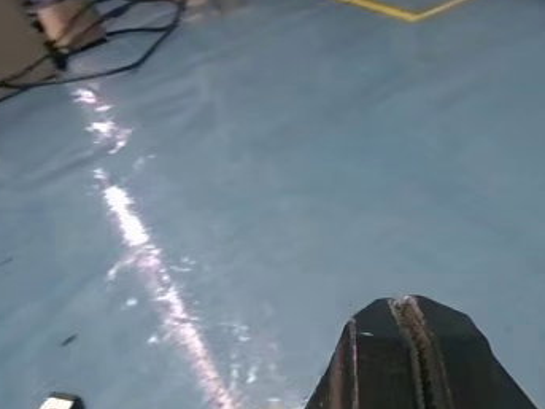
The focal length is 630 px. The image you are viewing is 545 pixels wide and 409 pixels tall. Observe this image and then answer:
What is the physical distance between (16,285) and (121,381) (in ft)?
0.474

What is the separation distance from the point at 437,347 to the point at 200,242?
1.068ft

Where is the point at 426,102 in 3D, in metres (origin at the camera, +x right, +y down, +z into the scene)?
(0.115, -0.075, 0.467)

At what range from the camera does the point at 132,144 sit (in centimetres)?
56.0

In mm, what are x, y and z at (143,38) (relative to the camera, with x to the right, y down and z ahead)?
(-160, -207, 829)

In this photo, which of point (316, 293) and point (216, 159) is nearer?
point (316, 293)

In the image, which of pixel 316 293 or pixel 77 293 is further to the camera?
pixel 77 293

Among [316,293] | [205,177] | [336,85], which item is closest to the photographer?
[316,293]

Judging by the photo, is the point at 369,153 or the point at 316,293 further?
the point at 369,153

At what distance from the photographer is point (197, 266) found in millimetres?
374

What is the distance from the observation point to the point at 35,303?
39.3 centimetres

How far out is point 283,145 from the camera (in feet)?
1.555

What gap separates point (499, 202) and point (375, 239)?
0.236 ft

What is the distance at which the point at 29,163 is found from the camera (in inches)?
23.47

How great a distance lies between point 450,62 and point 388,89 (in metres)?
0.058

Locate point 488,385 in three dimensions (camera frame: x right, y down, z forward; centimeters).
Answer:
(2.5, 2.1, 7.0)

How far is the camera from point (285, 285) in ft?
1.102

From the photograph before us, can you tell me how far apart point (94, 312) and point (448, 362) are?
319 mm

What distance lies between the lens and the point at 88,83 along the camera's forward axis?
76.0 cm

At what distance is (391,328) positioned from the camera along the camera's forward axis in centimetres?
8.3

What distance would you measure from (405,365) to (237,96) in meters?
0.527

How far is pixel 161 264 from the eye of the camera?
0.387 m

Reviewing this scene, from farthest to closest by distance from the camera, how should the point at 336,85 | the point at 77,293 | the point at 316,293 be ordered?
the point at 336,85, the point at 77,293, the point at 316,293
